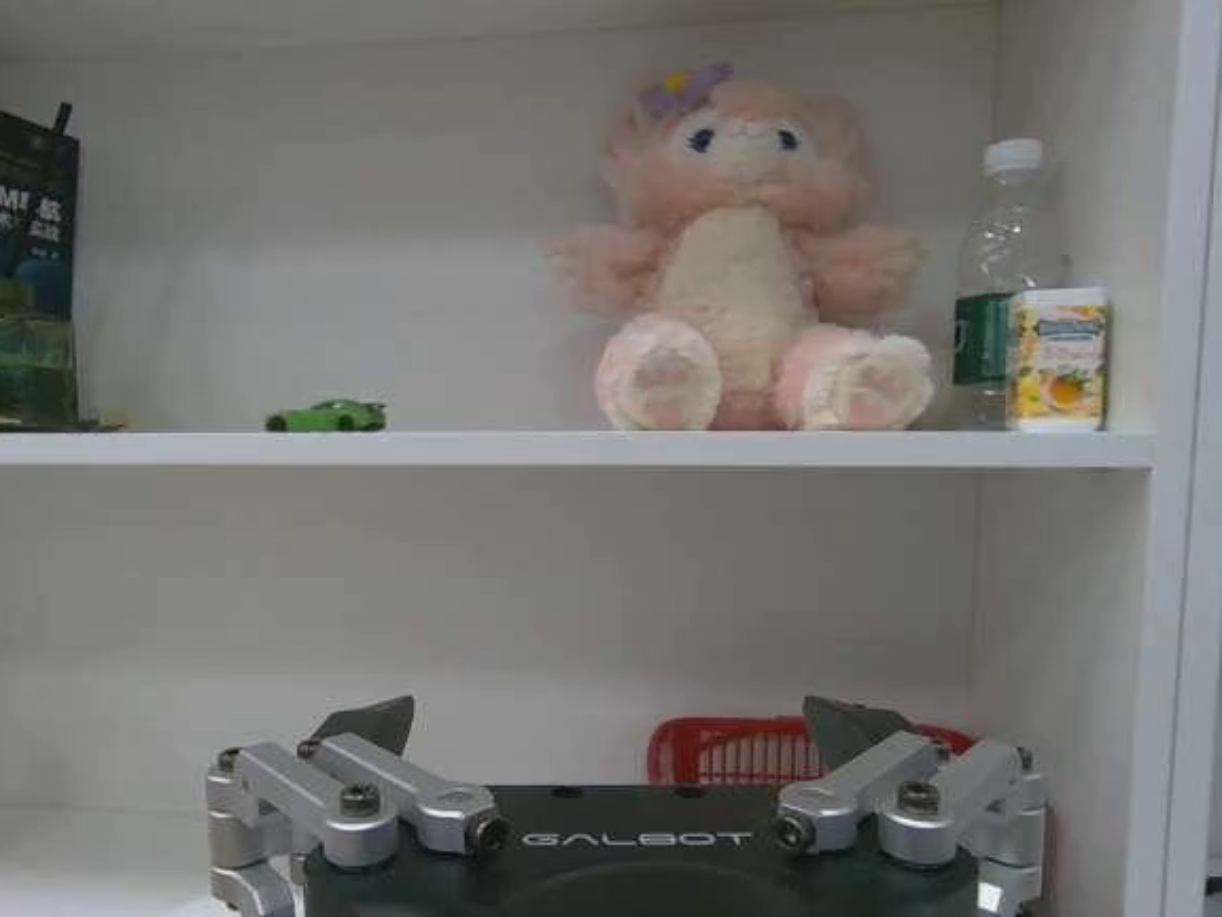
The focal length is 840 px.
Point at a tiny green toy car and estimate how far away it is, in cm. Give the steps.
Pixel: (325, 414)
Opposite edges: (268, 416), (385, 416)
Size in pixels = 385 - 268 = 117 px
Actual size ~ 8.0 cm
Distance = focal length * actual size / size in pixels = 840 * 8.0 / 117 = 57.4 cm
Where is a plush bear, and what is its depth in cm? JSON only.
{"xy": [735, 253], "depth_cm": 54.7}
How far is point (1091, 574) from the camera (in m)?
0.478
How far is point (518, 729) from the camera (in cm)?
72.0
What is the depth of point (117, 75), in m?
0.710
